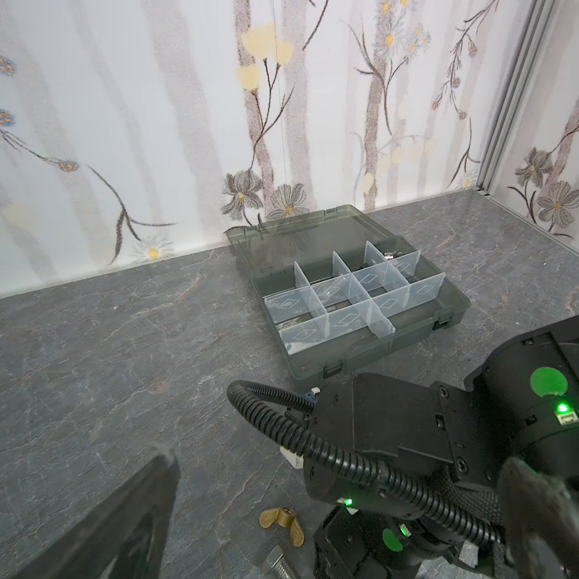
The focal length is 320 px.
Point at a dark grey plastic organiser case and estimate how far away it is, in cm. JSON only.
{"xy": [353, 294], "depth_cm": 53.3}
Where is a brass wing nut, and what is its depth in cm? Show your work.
Location: (279, 515)
Opposite edges: (264, 511), (304, 534)
Apparent span = sqrt((304 - 264)^2 + (534 - 511)^2) = 46 px
Physical span: about 4.5 cm
Depth = focal length * physical span / apparent span = 320 * 4.5 / 46 = 31.3 cm
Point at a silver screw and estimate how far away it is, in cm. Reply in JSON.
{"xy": [273, 559], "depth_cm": 30.5}
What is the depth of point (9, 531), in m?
0.314
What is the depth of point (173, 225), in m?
0.632
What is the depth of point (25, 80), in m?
0.434
